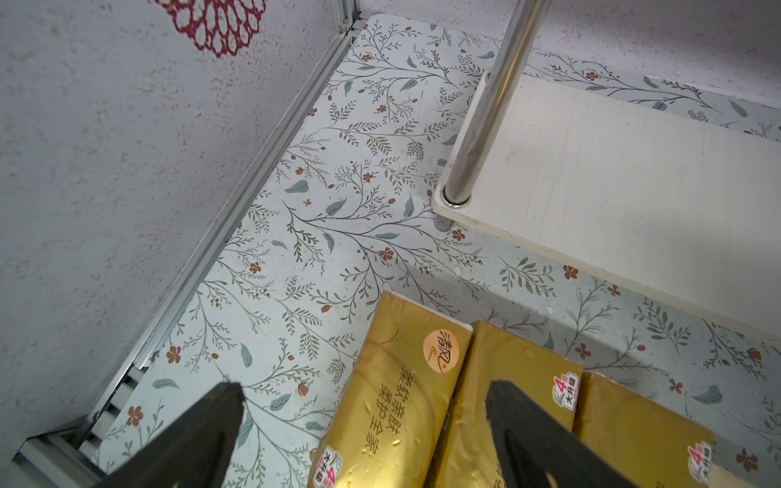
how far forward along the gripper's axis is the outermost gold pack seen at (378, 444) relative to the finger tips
Around 5.2 cm.
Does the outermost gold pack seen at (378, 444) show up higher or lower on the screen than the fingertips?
Lower.
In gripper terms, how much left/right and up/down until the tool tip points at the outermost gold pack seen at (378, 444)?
Right 0.5 cm / down 12.4 cm.
